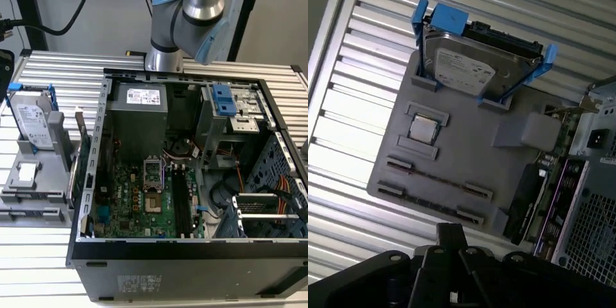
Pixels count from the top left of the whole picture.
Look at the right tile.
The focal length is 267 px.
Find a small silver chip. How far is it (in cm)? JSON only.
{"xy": [422, 128], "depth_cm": 34.9}
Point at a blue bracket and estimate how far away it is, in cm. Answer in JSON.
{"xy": [449, 19], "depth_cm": 20.4}
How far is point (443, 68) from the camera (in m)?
0.28
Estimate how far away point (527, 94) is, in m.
0.36
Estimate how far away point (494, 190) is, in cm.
35.8
